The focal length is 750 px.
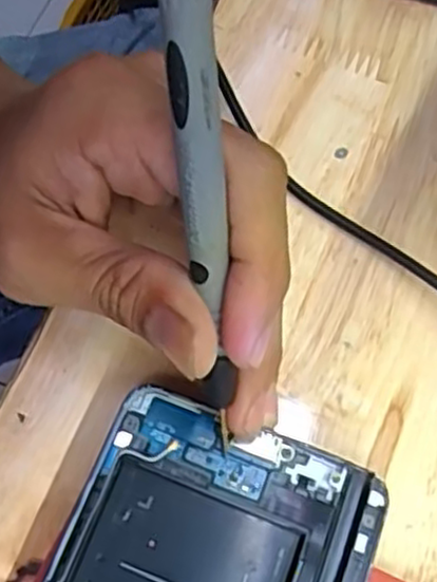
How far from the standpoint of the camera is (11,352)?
1.463ft

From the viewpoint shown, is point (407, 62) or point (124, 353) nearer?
point (124, 353)

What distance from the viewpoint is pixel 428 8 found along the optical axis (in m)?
0.282

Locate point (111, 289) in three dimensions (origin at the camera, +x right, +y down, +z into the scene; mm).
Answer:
(-26, 0, 180)

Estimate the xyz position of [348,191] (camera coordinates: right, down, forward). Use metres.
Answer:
(0.044, -0.034, 0.252)

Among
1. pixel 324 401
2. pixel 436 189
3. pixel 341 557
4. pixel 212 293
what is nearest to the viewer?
pixel 212 293

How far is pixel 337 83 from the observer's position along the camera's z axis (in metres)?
0.271

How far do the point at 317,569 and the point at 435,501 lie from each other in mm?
42

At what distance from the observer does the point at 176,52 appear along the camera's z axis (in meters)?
0.142

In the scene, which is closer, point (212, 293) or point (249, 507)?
point (212, 293)

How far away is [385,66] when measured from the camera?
0.273 meters

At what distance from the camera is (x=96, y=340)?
232mm

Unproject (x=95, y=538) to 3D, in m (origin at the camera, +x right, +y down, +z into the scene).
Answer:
(-0.033, 0.066, 0.205)

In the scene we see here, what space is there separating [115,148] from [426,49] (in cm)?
15.7

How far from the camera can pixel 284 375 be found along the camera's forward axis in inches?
9.05

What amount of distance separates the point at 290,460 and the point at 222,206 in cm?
8.3

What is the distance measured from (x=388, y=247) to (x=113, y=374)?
9.6 cm

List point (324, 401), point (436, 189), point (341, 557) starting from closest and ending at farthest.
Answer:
point (341, 557), point (324, 401), point (436, 189)

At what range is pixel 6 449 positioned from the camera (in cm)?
22.2

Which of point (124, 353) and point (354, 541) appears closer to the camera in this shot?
point (354, 541)

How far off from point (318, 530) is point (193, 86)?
0.399ft

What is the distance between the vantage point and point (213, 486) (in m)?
0.209
